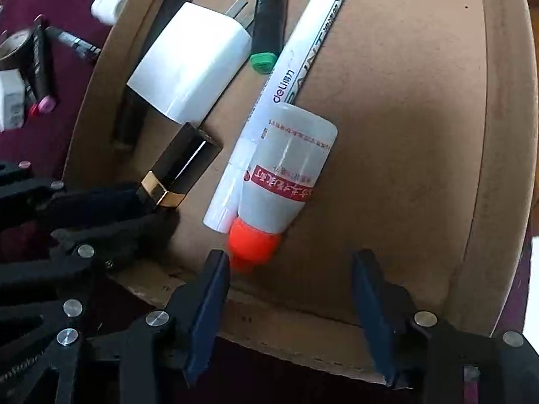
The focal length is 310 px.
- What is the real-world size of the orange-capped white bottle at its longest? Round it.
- about 7 cm
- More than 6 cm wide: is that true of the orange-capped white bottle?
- no
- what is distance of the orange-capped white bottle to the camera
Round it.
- about 11 cm
